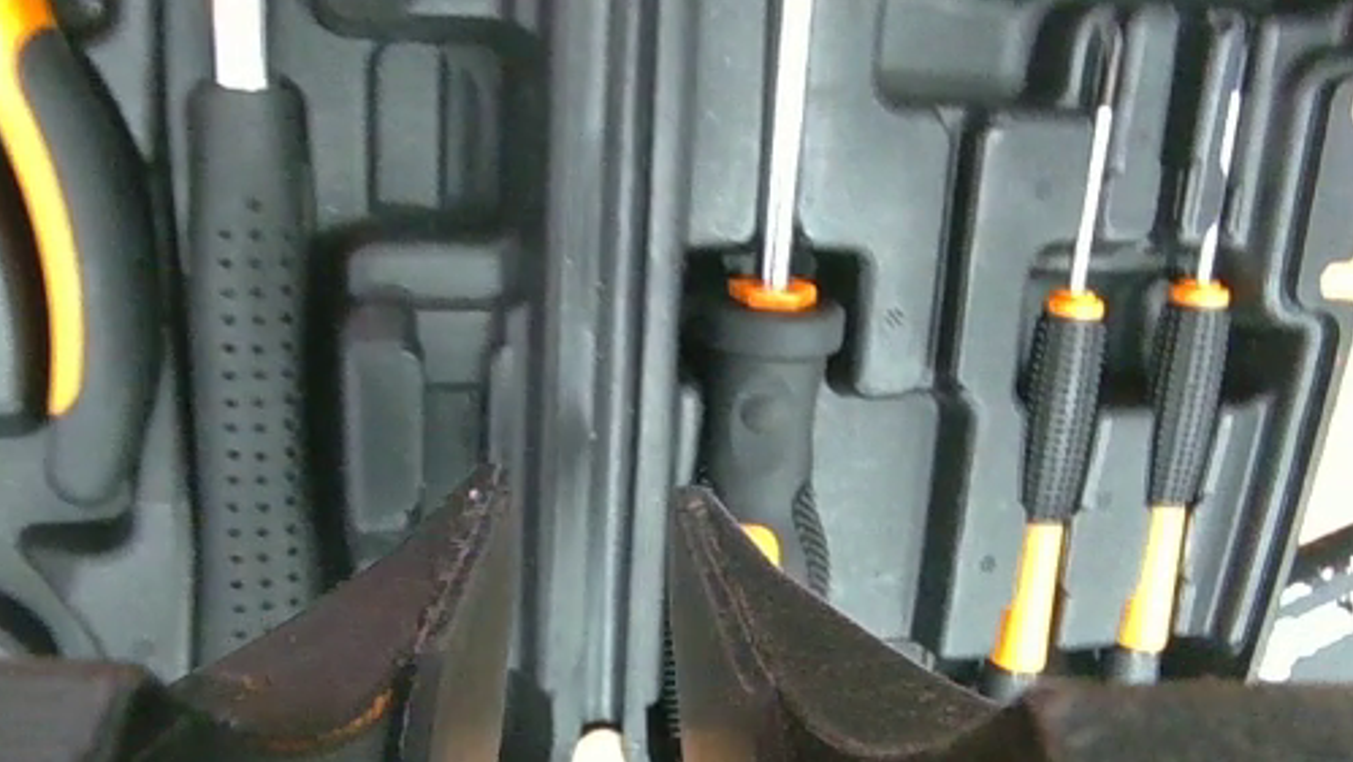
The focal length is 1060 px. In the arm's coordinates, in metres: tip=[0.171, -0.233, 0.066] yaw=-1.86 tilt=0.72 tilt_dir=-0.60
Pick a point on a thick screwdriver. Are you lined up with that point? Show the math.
Thick screwdriver: pixel (248, 172)
Where the gripper would land if it went straight down: (545, 448)
Error right in the image ~ -0.046 m
Error up in the image ~ 0.045 m
Image right, in the arm's axes = (cos(yaw), sin(yaw)) = (cos(-1.86), sin(-1.86)) = (-0.285, -0.958)
Image up, in the arm's axes = (-sin(yaw), cos(yaw)) = (0.958, -0.285)
Move = error right * image right + error up * image up = -0.046 * (-0.285, -0.958) + 0.045 * (0.958, -0.285) = (0.056, 0.031) m
Target = tip + move = (0.171, -0.233) + (0.056, 0.031) = (0.227, -0.202) m
Distance to move = sqrt(0.056**2 + 0.031**2) = 0.064 m
Lined up (within 0.02 m)? 0.064 >= 0.02, so no
